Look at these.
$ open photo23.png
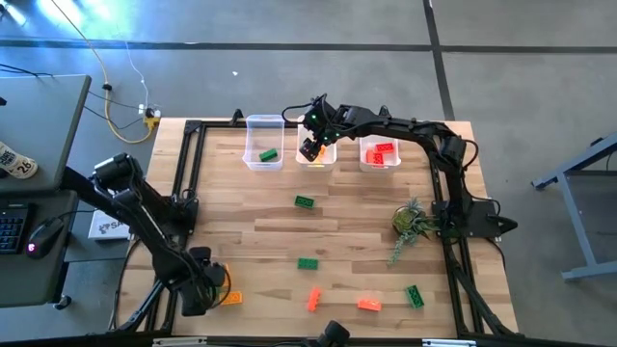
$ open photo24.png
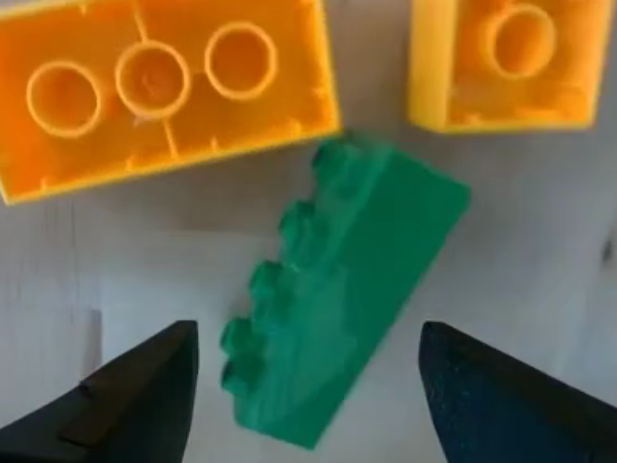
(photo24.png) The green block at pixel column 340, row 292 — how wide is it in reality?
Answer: Around 3.2 cm
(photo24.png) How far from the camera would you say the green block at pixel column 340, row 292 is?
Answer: Around 10.3 cm
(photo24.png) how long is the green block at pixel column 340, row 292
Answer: Around 6.6 cm
